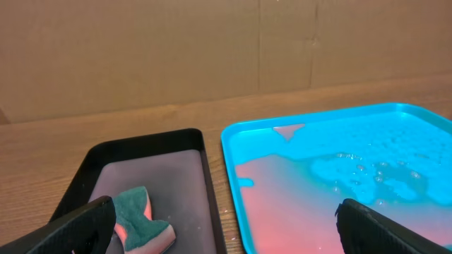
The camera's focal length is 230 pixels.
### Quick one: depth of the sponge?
9.4 in

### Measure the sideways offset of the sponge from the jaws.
left 3.3 in

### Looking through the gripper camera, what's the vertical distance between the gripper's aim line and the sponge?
down 5.3 in

